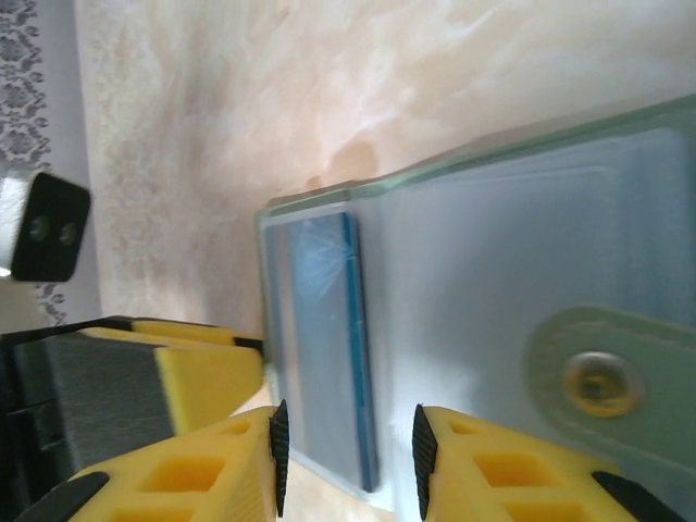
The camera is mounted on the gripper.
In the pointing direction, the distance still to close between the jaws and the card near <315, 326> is 6.0 centimeters.
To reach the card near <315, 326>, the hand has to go left.
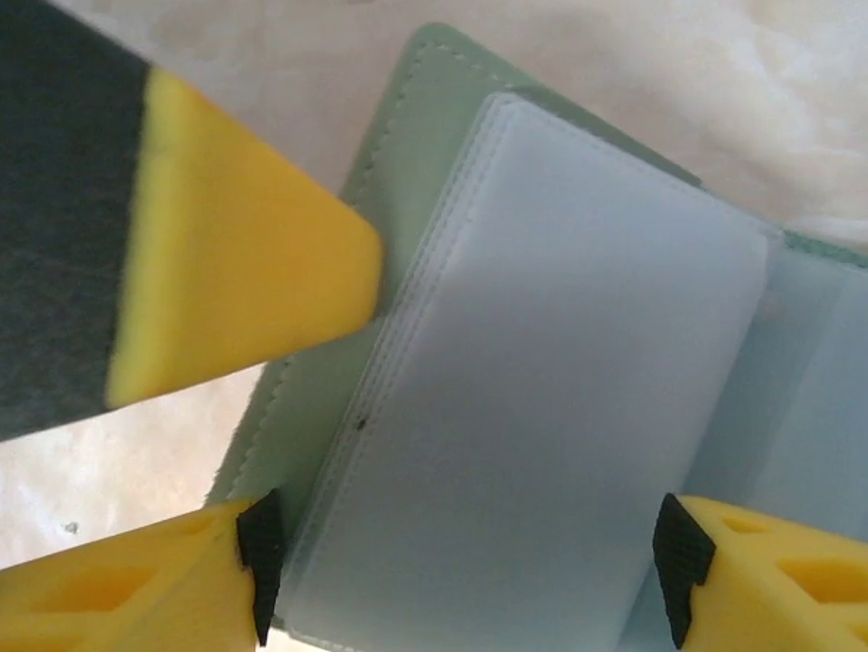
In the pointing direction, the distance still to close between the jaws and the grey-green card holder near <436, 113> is 2.5 centimeters.
